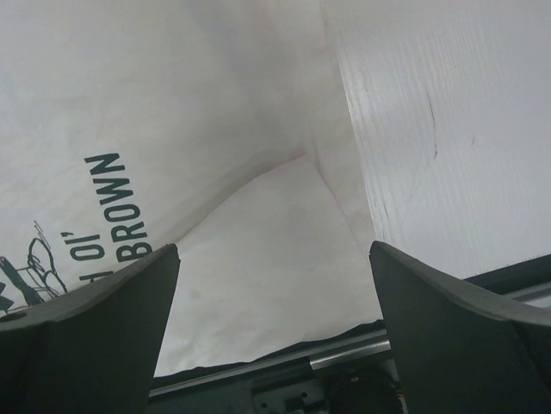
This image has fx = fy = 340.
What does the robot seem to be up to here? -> Possibly handling a paper bag
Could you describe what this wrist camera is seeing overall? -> Two dark gripper fingers reach in from the lower corners over a pale, creased sheet that looks like paper or a paper bag, with dark green printing on its left side. To the right is a white surface with a faint wood-like grain. A dark strip with a metallic bar runs along the bottom.
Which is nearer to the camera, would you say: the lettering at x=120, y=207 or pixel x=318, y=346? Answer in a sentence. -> The lettering at x=120, y=207 is in front.
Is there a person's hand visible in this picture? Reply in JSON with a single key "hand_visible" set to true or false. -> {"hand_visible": false}
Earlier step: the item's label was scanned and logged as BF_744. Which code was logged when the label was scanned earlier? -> BF_744
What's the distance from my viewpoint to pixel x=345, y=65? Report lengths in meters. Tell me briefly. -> Somewhere near 0.233 m.
